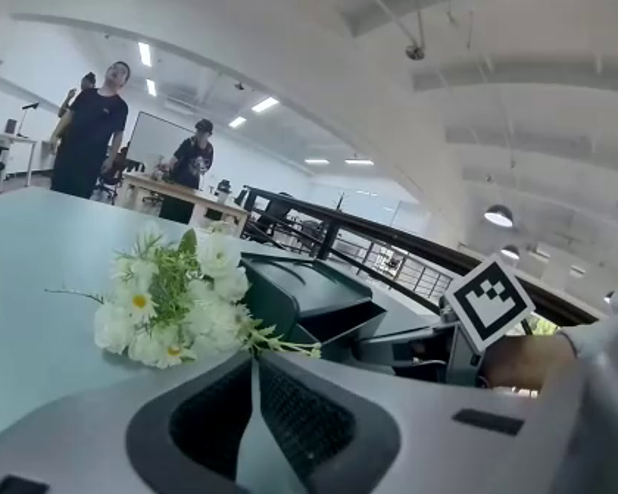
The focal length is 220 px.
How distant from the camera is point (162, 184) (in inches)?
61.53

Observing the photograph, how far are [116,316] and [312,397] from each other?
0.146 m

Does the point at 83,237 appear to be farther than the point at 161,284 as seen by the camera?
Yes

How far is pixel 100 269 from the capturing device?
0.202 meters

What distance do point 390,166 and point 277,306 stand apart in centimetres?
387.1

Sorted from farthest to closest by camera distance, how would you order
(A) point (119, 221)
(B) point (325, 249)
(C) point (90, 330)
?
(B) point (325, 249), (A) point (119, 221), (C) point (90, 330)

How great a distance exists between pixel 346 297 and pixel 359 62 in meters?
3.485

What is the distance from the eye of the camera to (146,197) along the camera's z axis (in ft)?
10.875

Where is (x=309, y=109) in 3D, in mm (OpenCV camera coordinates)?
(73, -1656, 2480)

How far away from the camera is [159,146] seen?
2.976 metres

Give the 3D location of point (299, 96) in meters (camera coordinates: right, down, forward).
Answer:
(-0.036, -1.769, 2.352)

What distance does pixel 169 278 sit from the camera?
0.140m

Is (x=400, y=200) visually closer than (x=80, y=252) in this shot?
No

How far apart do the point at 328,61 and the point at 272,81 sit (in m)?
0.852

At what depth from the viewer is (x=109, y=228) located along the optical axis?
318 mm

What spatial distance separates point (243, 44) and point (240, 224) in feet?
6.433

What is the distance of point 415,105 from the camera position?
332.5cm

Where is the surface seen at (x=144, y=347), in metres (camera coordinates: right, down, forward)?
(-0.116, 0.076, 0.125)

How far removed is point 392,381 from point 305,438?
0.039 meters

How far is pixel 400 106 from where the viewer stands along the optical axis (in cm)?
318.7

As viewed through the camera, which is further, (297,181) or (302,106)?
(297,181)

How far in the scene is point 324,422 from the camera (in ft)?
0.217

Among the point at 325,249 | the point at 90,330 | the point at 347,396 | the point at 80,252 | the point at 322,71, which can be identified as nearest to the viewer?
the point at 347,396
